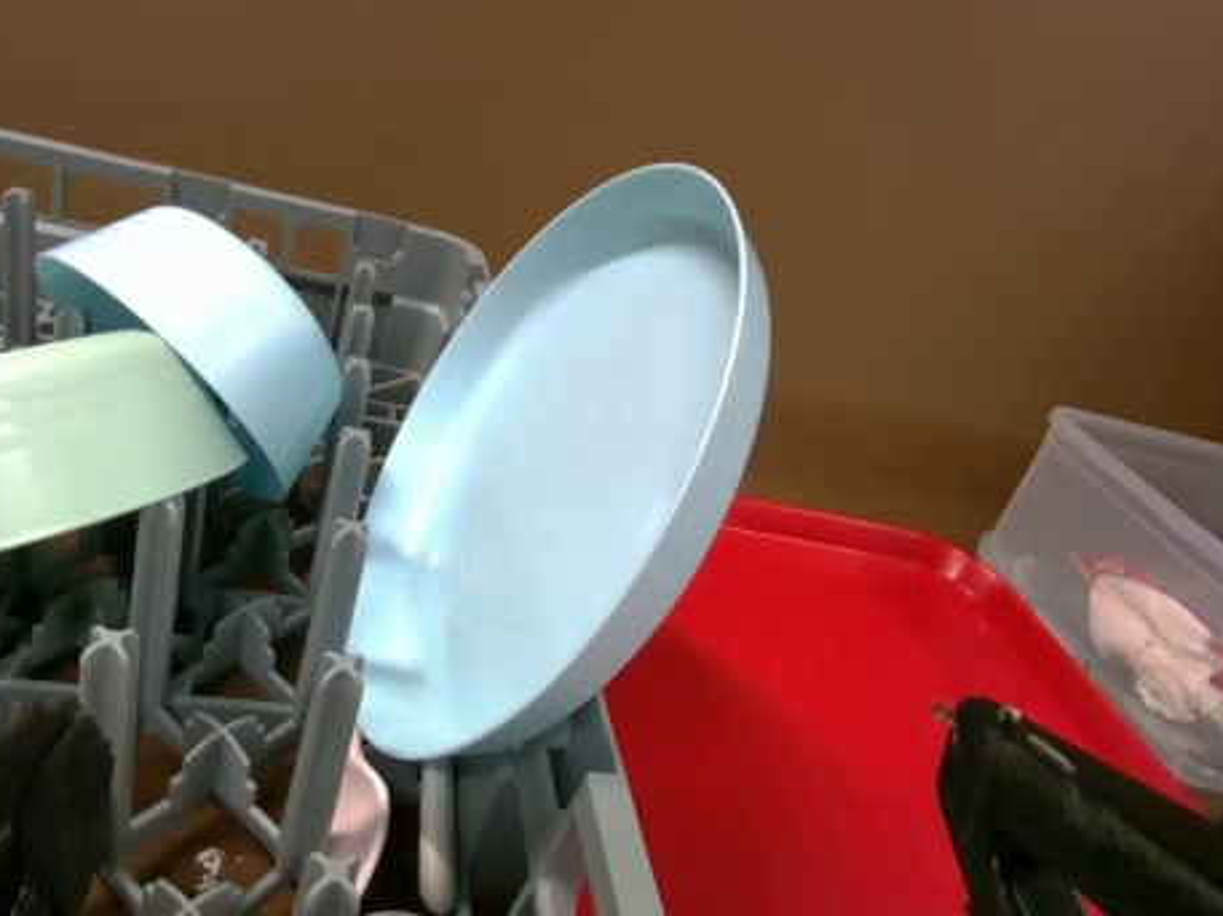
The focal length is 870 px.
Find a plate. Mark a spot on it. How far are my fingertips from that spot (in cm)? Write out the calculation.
Where the fingertips would meet: pixel (516, 744), depth: about 9.5 cm
Plate: pixel (566, 475), depth: about 27.5 cm
Ahead = object depth - fingertip depth = 27.5 - 9.5 = 18.0 cm
Right of the fingertips: about 1.4 cm
Down from the fingertips: about -2.1 cm
Straight-line distance = sqrt(ahead^2 + right^2 + down^2) = sqrt(18.0^2 + 1.4^2 + (-2.1)^2) = 18.2 cm
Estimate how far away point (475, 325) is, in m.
0.328
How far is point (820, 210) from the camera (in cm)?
62.6
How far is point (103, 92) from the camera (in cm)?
52.4
